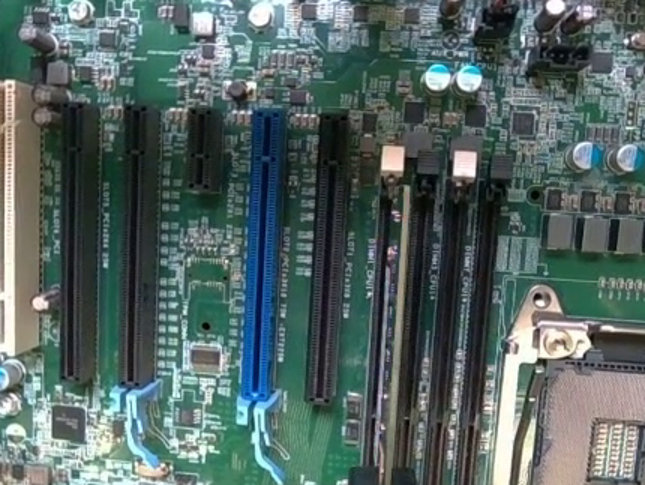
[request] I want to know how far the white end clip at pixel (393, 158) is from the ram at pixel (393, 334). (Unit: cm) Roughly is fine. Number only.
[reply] 6
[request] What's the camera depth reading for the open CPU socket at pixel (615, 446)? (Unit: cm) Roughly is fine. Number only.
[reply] 18
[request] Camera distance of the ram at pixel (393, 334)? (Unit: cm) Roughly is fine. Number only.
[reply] 19
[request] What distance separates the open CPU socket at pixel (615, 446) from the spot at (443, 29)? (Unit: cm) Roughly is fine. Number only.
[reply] 14
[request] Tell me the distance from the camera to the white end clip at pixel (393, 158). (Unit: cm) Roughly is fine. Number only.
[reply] 17
